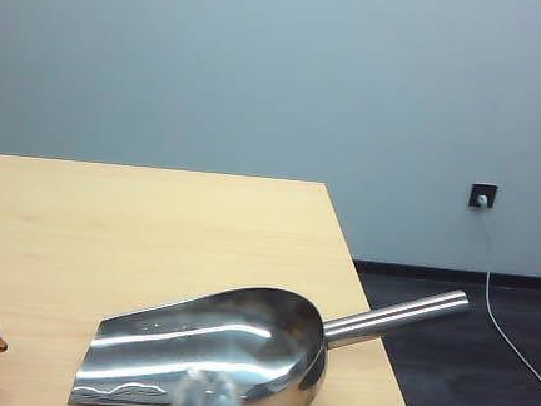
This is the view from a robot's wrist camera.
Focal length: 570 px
Q: Range to point [55, 178]? Roughly is fine. Spell it out.
A: Seventy-two centimetres.
Q: For my depth test, please say which of point [143, 154] and point [433, 310] is the farther object.
A: Point [143, 154].
Q: Point [97, 65] and point [137, 375]: which is further from the camera?
A: Point [97, 65].
Q: Has point [427, 162] got more than 300 centimetres of space between it and the camera? True or false?
A: False.
Q: Tell me the distance from the viewpoint to point [212, 247]. Roughly is fine. Spell it out.
A: Sixty centimetres.
